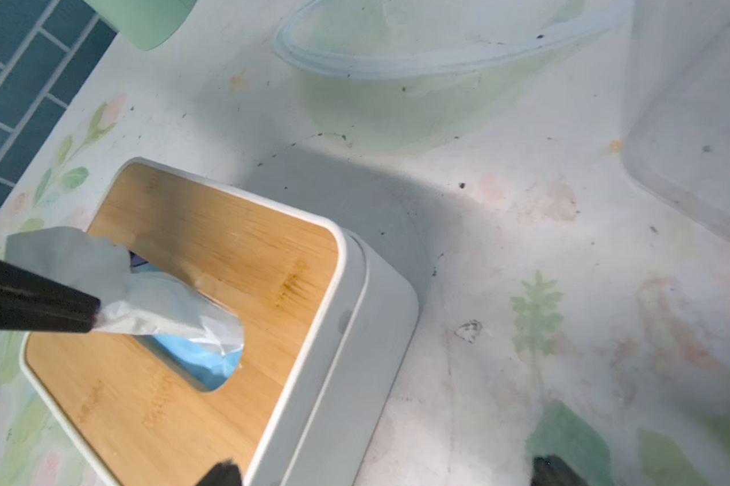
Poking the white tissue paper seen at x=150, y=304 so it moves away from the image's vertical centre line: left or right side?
right
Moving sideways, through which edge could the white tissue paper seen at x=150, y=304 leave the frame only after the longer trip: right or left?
right
